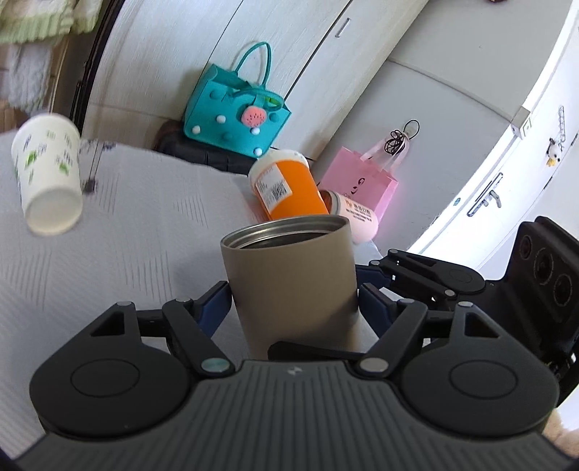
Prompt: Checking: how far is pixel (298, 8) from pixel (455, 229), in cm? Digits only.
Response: 97.2

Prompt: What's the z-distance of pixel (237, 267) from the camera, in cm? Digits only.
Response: 12.3

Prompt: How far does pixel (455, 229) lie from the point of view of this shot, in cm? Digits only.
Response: 88.4

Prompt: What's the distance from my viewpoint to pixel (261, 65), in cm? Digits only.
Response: 80.4

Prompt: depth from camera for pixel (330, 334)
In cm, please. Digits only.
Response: 12.3

